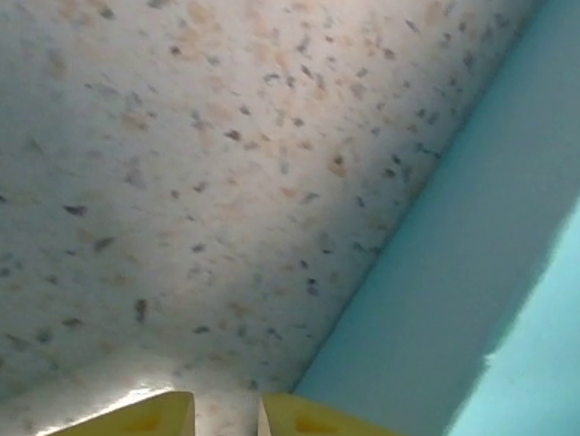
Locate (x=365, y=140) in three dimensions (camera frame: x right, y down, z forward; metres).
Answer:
(0.015, -0.016, 0.122)

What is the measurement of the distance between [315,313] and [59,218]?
0.055 m

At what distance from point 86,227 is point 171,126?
0.023 metres

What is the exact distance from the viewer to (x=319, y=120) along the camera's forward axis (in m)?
0.116

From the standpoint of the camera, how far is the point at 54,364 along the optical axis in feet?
0.327

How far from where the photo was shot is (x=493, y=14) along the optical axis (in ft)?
0.431

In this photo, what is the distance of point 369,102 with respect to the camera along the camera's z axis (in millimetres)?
120

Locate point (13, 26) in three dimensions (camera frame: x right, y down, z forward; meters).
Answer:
(-0.043, -0.030, 0.087)

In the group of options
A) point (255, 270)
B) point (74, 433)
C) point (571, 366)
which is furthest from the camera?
point (571, 366)

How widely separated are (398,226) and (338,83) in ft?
0.109

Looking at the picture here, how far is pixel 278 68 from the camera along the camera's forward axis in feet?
0.360

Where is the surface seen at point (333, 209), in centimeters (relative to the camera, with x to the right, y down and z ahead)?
(0.8, -0.2, 12.1)

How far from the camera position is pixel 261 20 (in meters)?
0.107

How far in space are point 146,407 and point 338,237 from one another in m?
0.056

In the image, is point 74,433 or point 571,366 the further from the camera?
point 571,366

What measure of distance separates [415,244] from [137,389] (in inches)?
2.42

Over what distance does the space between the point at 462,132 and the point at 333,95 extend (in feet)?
0.109

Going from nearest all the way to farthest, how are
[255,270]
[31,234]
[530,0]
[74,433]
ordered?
[74,433], [31,234], [255,270], [530,0]

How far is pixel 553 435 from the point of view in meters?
0.160

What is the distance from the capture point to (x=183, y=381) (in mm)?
112

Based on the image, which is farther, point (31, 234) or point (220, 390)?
point (220, 390)

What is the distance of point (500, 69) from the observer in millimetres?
135

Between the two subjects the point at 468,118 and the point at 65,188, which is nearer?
the point at 65,188
